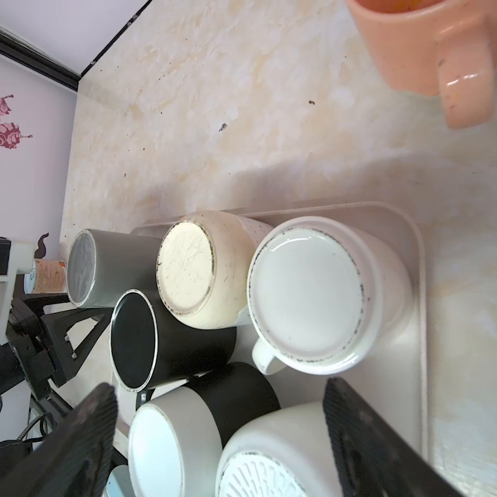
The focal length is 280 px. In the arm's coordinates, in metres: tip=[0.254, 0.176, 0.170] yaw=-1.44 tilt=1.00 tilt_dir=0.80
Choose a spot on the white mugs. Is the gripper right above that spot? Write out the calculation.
White mugs: at (306, 297)
Where the gripper would land: (313, 366)
Gap right in the image ≈ -0.001 m
Gap up in the image ≈ 0.033 m
Image right, in the arm's axes = (cos(yaw), sin(yaw)) = (cos(-1.44), sin(-1.44)) = (0.130, -0.991)
Image up, in the arm's axes = (-sin(yaw), cos(yaw)) = (0.991, 0.130)
Move = gap right * image right + gap up * image up = -0.001 * (0.130, -0.991) + 0.033 * (0.991, 0.130) = (0.033, 0.005) m
Goal = tip + move = (0.254, 0.176) + (0.033, 0.005) = (0.287, 0.181) m
Distance to move = sqrt(0.033^2 + 0.005^2) = 0.033 m
Lined up (within 0.02 m)? 0.033 >= 0.02, so no
